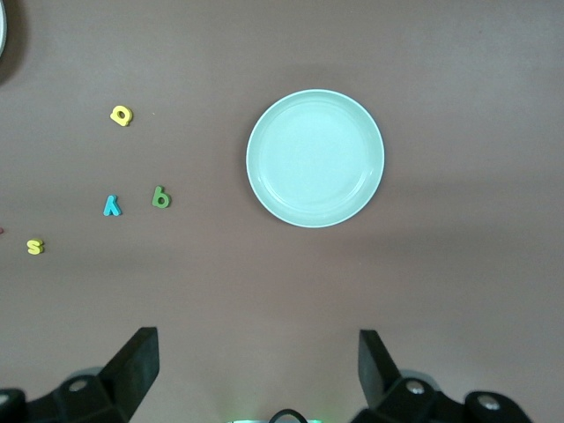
<question>Determine whether the blue plate located at (315, 145) is wider than 30 cm. Reply YES or NO.</question>
<answer>NO</answer>
